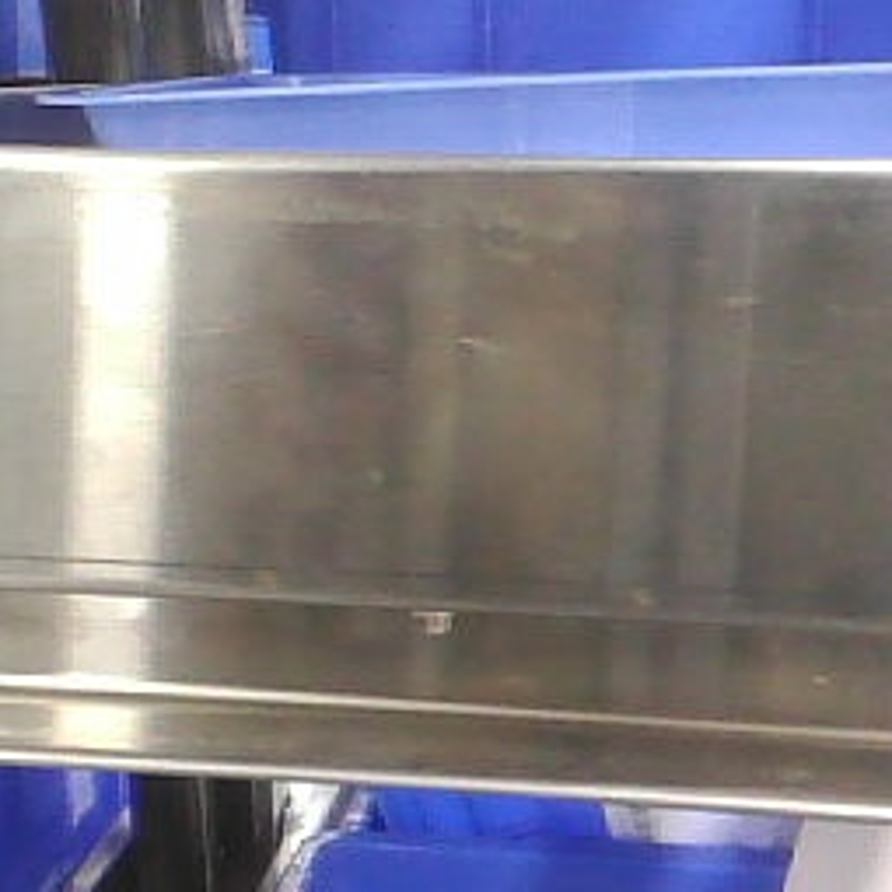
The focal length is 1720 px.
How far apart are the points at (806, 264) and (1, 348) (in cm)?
12.1
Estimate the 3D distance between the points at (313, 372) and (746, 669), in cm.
9.2
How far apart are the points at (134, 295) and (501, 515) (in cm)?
6.5
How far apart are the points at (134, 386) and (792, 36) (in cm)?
53.0
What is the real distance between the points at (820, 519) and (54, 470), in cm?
11.8
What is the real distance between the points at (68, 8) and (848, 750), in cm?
91.0
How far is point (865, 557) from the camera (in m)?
0.254
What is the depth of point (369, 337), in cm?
25.7
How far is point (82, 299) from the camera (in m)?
0.261
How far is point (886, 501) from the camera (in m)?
0.251
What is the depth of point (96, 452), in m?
0.268
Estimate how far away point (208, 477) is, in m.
0.267
